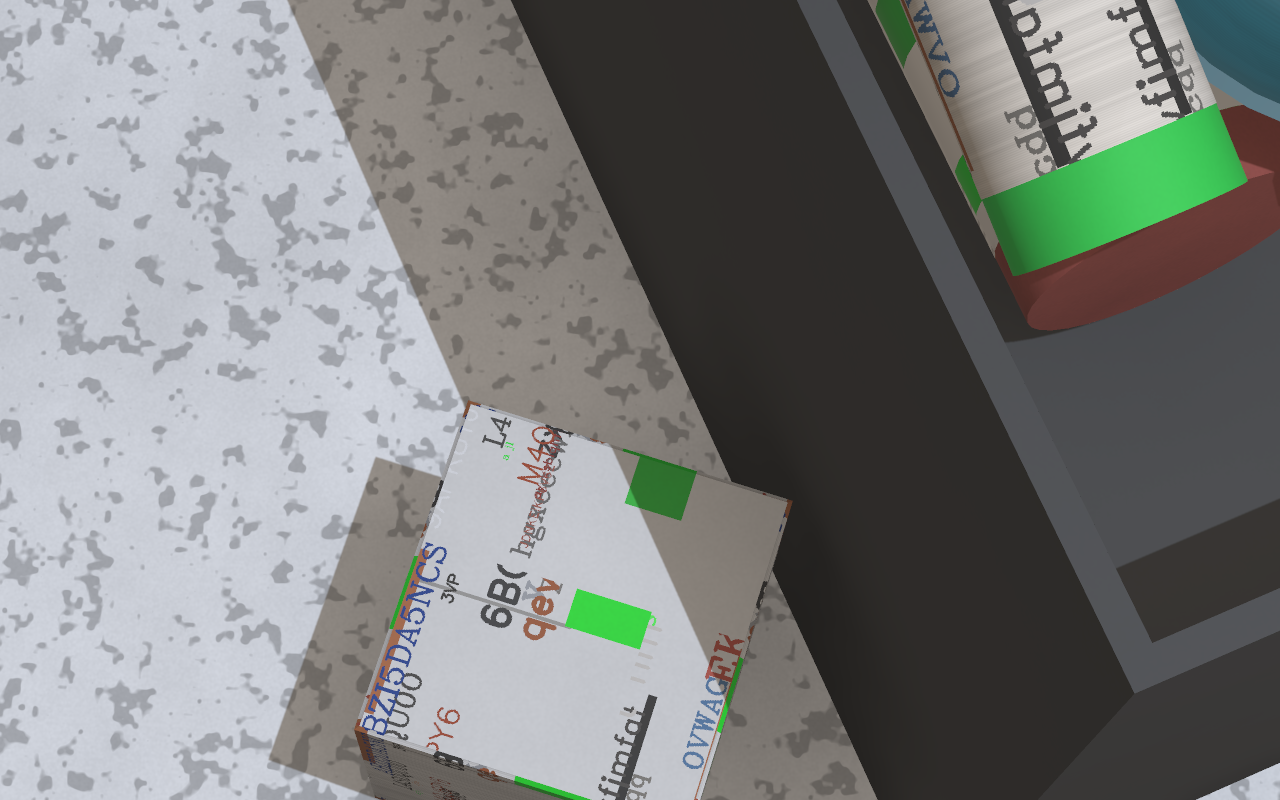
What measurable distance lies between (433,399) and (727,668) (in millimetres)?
117

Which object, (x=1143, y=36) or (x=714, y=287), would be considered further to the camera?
(x=714, y=287)

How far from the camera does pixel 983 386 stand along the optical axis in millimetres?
412

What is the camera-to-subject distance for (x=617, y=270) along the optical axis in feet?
2.127

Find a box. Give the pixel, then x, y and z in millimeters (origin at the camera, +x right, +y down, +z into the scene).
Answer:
(567, 623), at (-13, 40, 551)

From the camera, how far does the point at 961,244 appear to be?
64.9 centimetres

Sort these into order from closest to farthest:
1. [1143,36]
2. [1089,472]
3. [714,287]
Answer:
1. [1143,36]
2. [714,287]
3. [1089,472]

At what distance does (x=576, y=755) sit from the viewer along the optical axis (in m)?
0.544

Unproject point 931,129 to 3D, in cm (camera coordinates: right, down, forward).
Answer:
(6.0, -5.6, 63.0)

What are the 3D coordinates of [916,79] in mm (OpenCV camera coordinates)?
(56, -65, 623)

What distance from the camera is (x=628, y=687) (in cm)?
54.8

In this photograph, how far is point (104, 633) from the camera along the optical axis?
62.2cm

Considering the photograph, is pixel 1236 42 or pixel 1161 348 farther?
pixel 1161 348

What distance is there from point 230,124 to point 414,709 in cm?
16.5

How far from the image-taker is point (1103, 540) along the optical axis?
24.84 inches

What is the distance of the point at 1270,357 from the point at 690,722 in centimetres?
17.1

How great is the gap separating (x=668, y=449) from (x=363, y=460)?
6.3 centimetres

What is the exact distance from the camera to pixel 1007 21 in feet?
1.739
